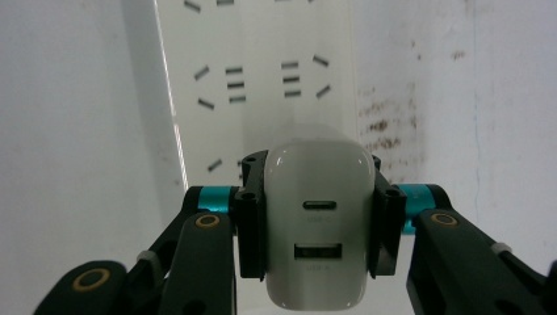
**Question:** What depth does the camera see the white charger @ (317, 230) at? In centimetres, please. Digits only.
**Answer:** 8

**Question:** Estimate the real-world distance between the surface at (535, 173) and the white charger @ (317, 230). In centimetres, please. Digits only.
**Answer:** 18

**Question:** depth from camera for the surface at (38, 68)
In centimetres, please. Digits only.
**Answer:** 15

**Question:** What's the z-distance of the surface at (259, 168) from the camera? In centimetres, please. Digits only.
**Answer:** 9

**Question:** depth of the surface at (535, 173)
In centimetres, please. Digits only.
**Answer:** 18

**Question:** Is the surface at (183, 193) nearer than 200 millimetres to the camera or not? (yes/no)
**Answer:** yes

